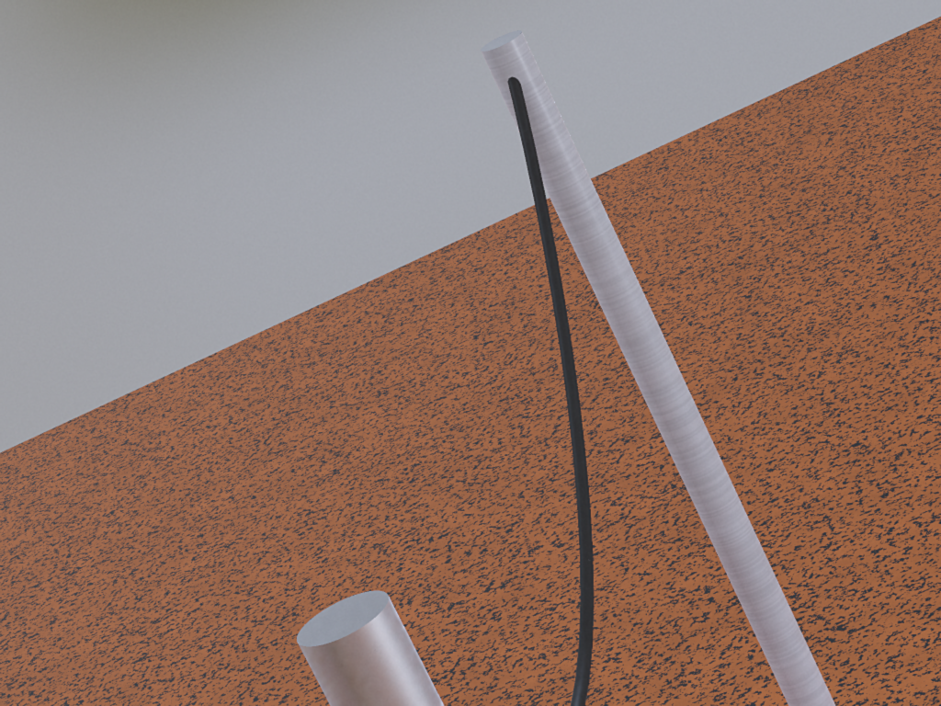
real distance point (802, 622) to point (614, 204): 1.93 m
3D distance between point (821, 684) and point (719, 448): 2.76 m
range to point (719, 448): 4.04 m
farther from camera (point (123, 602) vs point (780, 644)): point (123, 602)
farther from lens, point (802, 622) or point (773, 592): point (802, 622)
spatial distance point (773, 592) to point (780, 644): 0.02 m
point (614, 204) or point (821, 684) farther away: point (614, 204)
